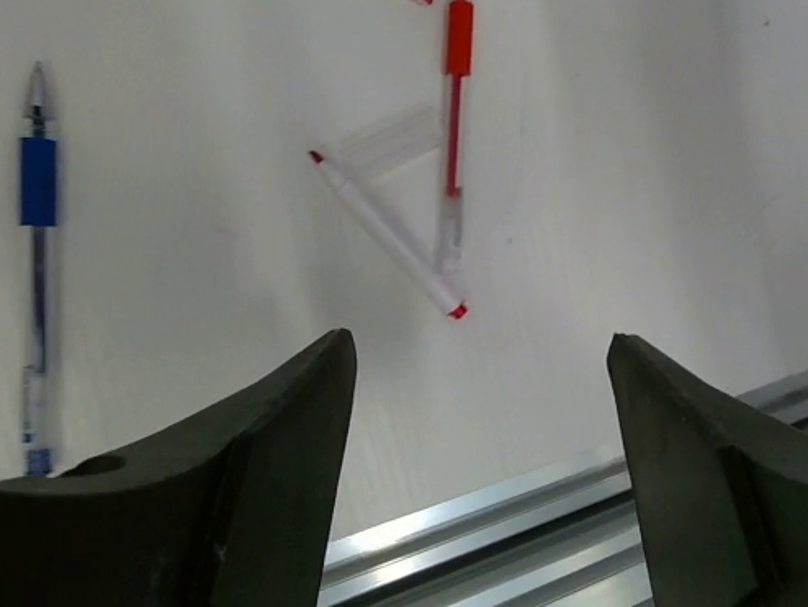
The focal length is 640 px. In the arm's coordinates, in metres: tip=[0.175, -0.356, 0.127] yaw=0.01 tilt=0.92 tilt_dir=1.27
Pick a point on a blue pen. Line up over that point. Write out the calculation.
Blue pen: pixel (38, 144)
Spot straight below the gripper: (379, 316)
Gap right in the image ≈ -0.116 m
Gap up in the image ≈ 0.059 m
Image right, in the arm's axes = (cos(yaw), sin(yaw)) = (cos(0.01), sin(0.01)) = (1.000, 0.010)
Image up, in the arm's axes = (-sin(yaw), cos(yaw)) = (-0.010, 1.000)
Move = gap right × image right + gap up × image up = -0.116 × (1.000, 0.010) + 0.059 × (-0.010, 1.000) = (-0.117, 0.058) m
Target = tip + move = (0.175, -0.356) + (-0.117, 0.058) = (0.058, -0.298) m
Length of the move = √((-0.117)² + 0.058²) = 0.131 m
Lined up already (within 0.02 m)? 0.131 ≥ 0.02, so no
